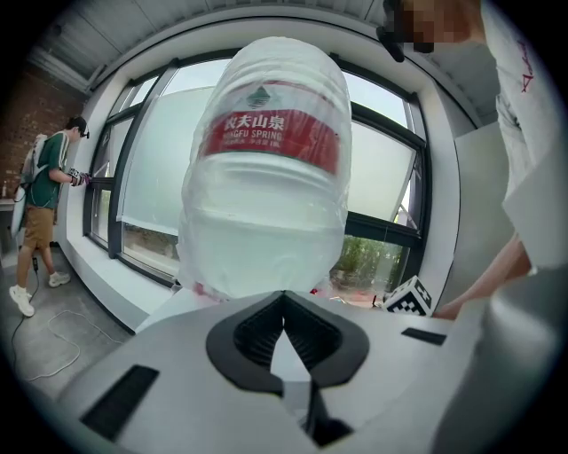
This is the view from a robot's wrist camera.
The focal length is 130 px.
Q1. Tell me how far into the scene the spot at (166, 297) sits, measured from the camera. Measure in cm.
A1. ~67.2 centimetres.

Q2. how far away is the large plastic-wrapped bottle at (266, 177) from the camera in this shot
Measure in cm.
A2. ~11.8 centimetres.

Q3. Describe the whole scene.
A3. A wide fisheye view shows a big plastic-wrapped water bottle with a red label standing beyond a gripper with black jaws. Large dark-framed windows fill the wall behind it. A person in a green top and tan shorts stands at the left, and another person is partly visible at the right, near a black-and-white patterned cube.

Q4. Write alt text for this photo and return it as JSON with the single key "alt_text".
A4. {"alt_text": "Fisheye view over a gripper's black jaws toward a large plastic-wrapped water bottle in front of windows, with people on either side."}

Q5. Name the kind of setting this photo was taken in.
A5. An indoor room with large windows

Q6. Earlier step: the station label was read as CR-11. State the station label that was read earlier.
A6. CR-11

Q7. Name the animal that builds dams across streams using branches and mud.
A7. The beaver

